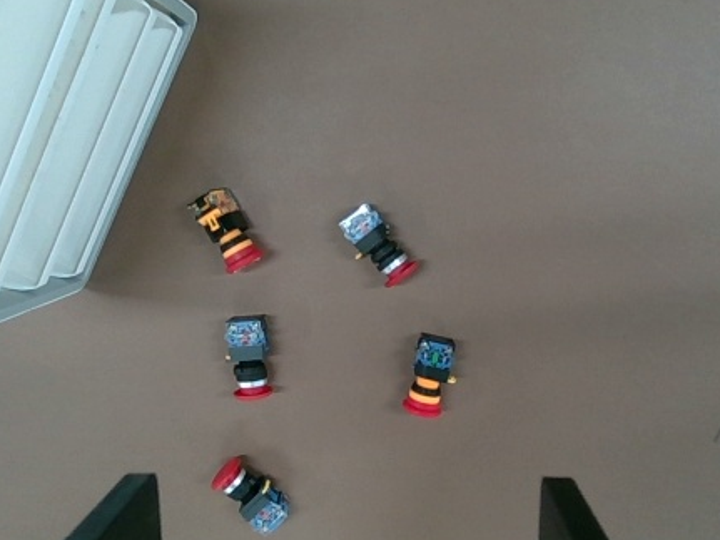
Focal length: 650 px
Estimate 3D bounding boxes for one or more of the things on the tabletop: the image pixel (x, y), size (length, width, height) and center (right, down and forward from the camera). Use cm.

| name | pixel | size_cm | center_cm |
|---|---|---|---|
| small toy figure | [218, 211] | [7.7, 3.7, 3.2] | [-12.3, -3.8, 61.3] |
| small toy figure | [365, 228] | [7.9, 3.7, 2.7] | [1.7, -2.2, 61.1] |
| small toy figure | [263, 507] | [7.9, 4.1, 2.4] | [-10.7, 22.5, 65.8] |

